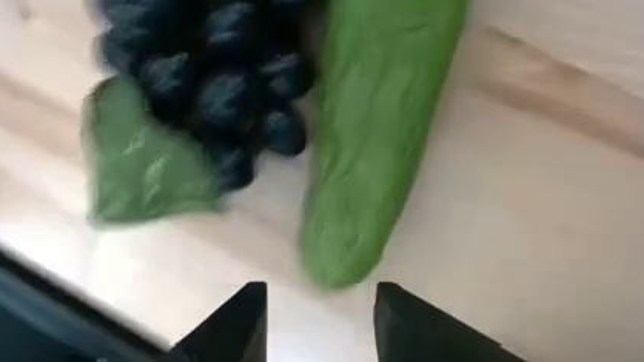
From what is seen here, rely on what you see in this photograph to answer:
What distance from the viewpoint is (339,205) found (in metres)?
0.154

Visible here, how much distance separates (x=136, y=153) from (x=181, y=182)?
16mm

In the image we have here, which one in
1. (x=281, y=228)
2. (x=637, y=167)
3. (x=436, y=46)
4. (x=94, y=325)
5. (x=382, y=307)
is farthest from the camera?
(x=94, y=325)

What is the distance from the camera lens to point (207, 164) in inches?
5.70

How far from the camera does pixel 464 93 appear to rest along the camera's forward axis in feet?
0.532

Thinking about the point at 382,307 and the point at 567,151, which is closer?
the point at 382,307

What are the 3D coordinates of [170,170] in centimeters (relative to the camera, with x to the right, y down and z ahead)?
(-4.6, -0.3, 14.5)

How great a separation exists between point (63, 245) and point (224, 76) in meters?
0.150

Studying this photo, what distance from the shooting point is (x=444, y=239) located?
0.181 m

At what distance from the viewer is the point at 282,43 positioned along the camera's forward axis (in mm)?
138

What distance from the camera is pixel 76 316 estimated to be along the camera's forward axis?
9.28 inches

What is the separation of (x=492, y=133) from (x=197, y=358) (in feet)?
0.425

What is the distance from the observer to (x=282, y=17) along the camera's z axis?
0.447 ft

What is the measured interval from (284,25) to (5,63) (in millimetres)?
137

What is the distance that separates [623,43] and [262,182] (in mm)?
122

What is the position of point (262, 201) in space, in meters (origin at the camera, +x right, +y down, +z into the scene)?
(-0.024, 0.008, 0.193)

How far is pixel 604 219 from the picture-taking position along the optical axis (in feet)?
0.546

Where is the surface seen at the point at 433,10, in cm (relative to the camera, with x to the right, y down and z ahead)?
(2.7, -4.2, 12.7)

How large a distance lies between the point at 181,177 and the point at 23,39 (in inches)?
4.20

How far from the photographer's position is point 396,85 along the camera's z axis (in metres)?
0.136

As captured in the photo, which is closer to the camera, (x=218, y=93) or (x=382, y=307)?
(x=382, y=307)

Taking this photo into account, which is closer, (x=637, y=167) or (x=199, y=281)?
(x=637, y=167)

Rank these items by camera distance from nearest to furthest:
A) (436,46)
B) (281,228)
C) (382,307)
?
(382,307), (436,46), (281,228)
